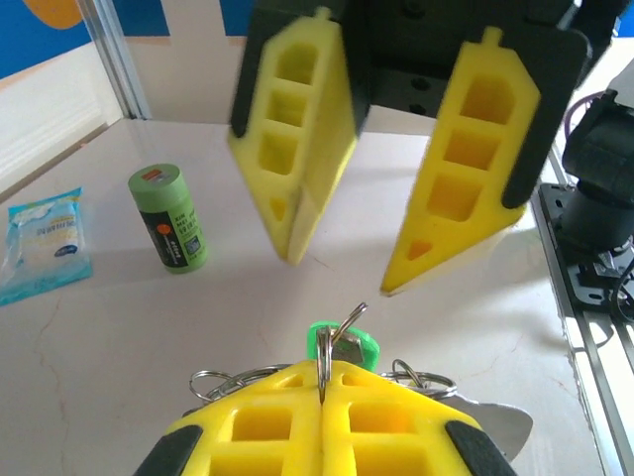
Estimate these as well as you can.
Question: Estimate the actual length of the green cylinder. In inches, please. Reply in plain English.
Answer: 4.5 inches or so.

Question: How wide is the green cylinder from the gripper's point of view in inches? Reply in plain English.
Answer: Looks like 1.9 inches.

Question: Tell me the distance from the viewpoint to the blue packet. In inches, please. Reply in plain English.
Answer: Looks like 17.1 inches.

